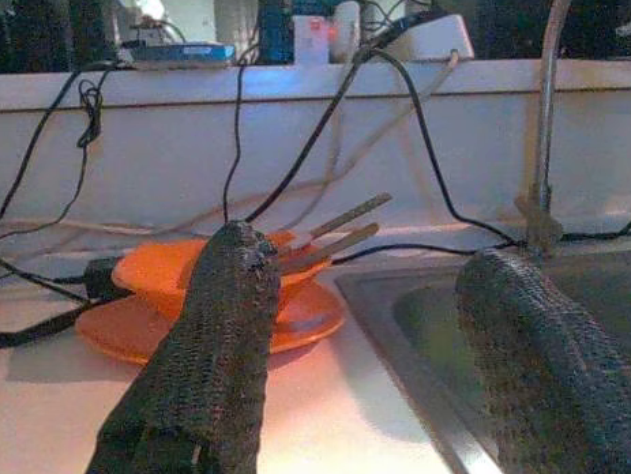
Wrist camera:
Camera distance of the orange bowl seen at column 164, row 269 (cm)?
50.5 cm
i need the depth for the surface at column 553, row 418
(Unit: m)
0.068 m
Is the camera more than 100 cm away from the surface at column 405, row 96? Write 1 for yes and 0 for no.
0
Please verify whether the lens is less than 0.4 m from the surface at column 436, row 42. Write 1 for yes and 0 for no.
0
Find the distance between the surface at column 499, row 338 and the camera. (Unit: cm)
8.6 cm
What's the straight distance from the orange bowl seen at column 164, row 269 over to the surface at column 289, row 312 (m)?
0.122 m
